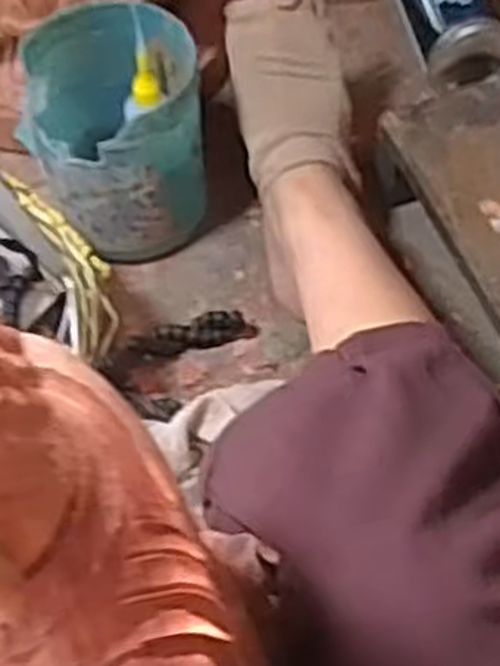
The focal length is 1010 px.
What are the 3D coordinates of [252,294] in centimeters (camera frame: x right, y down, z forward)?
(0.2, -2.4, 67.9)

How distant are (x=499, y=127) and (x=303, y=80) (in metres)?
0.129

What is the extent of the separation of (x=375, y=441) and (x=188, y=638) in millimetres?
164

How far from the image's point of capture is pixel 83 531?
0.229 metres

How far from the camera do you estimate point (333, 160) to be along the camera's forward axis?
641 mm

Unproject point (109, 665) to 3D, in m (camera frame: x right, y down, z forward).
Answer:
(-0.032, 0.076, 0.222)

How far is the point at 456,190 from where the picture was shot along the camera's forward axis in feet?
2.119

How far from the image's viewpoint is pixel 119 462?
24.4 centimetres

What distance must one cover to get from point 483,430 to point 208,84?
460 mm

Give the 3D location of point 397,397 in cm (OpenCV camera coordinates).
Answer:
(5.8, 2.6, 39.6)

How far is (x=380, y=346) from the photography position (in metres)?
0.437

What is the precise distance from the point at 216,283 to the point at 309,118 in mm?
120

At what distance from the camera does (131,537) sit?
0.765ft

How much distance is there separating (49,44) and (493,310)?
1.031 ft

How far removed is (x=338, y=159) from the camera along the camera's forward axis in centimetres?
64.6

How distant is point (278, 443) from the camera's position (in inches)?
16.02

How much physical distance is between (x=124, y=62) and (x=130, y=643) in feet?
1.684

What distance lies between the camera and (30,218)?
2.065 feet
